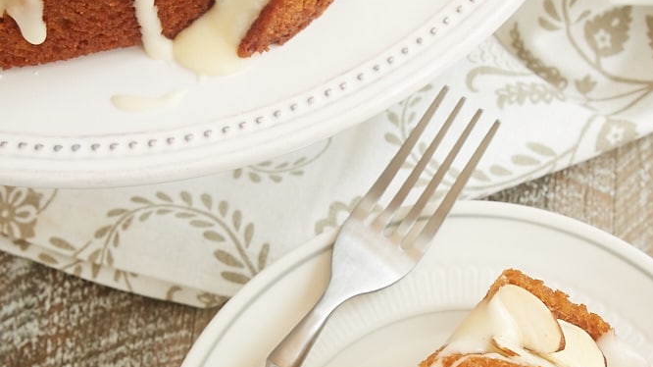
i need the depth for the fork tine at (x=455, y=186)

roughly 0.500 meters

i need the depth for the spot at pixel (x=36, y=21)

roughly 0.472 meters

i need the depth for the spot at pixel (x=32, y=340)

roughly 0.536 meters

